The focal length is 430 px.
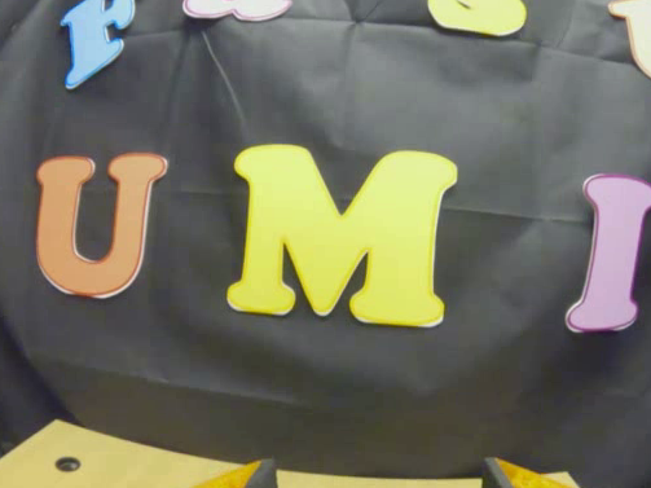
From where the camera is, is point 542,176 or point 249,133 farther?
point 249,133

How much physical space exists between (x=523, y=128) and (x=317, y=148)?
1.188 ft

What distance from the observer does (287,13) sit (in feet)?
2.385

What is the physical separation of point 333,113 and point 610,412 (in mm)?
824

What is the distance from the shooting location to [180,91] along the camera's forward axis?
72.3cm

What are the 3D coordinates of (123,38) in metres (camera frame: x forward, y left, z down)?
(0.746, 0.468, -0.536)

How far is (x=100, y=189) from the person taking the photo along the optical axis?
723 mm

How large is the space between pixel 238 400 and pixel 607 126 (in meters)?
0.888

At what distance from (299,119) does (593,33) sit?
2.151ft

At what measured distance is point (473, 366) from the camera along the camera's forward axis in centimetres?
62.7

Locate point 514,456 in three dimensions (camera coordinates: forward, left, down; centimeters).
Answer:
(63.8, -35.5, 45.8)

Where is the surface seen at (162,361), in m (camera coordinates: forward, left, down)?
(0.682, 0.300, 0.230)

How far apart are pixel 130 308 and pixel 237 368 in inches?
9.26

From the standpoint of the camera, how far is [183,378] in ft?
2.227

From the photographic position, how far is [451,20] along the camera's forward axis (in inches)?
27.26

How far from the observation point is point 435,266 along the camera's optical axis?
64.9cm

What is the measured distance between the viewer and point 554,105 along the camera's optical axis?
64.4 cm

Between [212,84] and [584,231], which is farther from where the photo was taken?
[212,84]

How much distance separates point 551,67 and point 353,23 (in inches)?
15.39

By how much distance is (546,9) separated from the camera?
2.157ft

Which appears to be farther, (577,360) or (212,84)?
(212,84)
